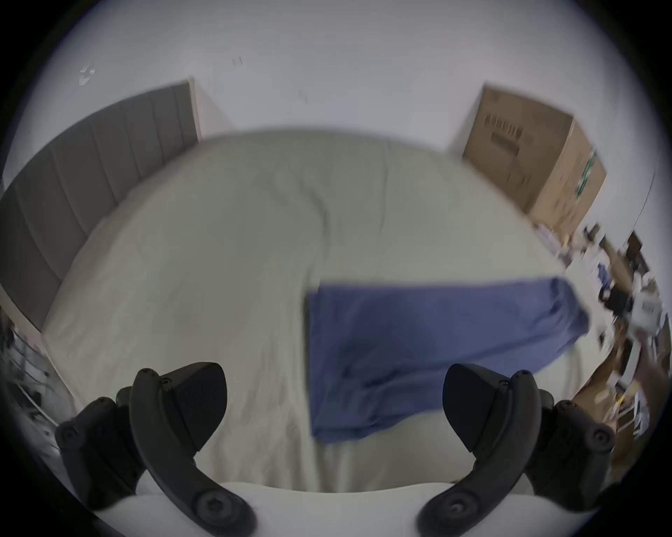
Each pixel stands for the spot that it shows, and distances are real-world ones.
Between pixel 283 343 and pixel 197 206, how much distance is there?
1.143 ft

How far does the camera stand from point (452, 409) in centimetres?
6.5

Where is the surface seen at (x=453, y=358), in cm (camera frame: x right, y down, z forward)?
(13.6, 10.4, 19.0)

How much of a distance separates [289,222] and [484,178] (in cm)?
90.2

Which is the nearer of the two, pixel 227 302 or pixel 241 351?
pixel 241 351

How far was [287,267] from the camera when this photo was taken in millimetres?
260

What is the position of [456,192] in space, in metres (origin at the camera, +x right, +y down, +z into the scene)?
(0.348, -0.223, 0.484)

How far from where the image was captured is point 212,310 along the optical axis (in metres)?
0.21

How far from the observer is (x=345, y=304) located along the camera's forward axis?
228mm

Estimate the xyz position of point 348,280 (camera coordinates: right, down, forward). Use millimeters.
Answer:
(15, 15, 254)

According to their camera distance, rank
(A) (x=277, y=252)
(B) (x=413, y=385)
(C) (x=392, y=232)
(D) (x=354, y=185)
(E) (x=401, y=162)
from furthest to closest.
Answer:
(E) (x=401, y=162)
(D) (x=354, y=185)
(C) (x=392, y=232)
(A) (x=277, y=252)
(B) (x=413, y=385)

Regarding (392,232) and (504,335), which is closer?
(504,335)

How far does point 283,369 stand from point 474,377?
17.3 centimetres

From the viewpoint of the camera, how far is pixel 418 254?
0.30 metres

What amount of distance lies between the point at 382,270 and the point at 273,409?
21.6 centimetres

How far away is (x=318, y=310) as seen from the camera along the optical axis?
22.2 cm

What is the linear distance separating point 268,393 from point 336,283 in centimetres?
15.1

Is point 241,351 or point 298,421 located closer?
point 298,421

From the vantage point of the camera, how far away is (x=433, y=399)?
16.4 centimetres

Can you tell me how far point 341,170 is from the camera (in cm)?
46.7

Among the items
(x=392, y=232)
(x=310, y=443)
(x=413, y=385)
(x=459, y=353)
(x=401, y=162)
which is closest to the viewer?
(x=310, y=443)

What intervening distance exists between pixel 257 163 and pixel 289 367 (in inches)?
20.67

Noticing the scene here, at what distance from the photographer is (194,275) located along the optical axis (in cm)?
23.7
